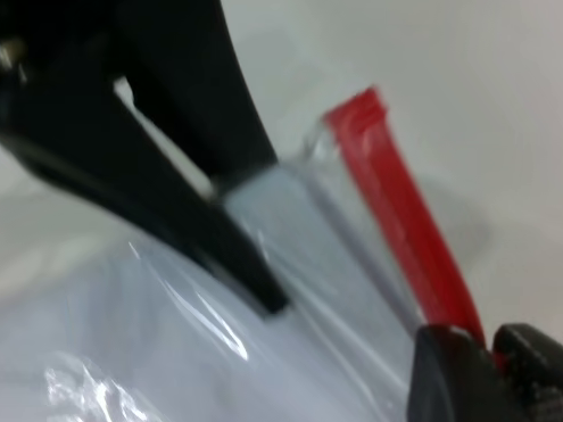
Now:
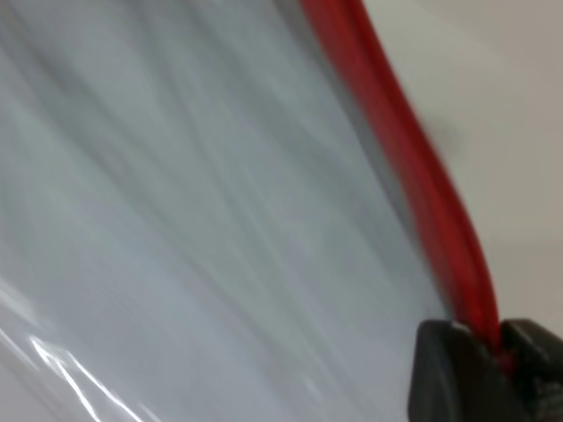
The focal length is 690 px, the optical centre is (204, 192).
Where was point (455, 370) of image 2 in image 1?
on the gripper
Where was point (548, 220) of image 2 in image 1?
[555, 265]
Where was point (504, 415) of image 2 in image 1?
on the gripper
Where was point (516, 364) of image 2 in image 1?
on the gripper
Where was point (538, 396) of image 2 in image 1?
on the gripper
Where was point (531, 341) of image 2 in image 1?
on the gripper
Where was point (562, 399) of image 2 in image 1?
on the gripper
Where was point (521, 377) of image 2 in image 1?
on the gripper
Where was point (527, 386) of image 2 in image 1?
on the gripper
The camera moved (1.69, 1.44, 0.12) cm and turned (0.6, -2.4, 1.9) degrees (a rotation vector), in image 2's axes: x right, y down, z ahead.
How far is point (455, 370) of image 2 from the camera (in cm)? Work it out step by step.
In image 1: it moves with the camera, so can't triangulate
Depth ~ 10.9 cm
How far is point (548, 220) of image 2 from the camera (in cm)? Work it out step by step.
In image 1: (555, 265)
Lens distortion: small
With the camera's turn undone = (555, 265) rotated by (-0.6, 2.4, -1.9) degrees = (595, 262)
Shift in x = 595 - 548 = 47 px
Pixels from centre = 595 - 204 = 391 px
Depth = (focal length * move right - pixels from centre * move ahead) / shift = (690 * 1.69 - 391 * 0.12) / 47 = (1166.1 - 46.92) / 47 = 1119.18 / 47 = 23.8 cm
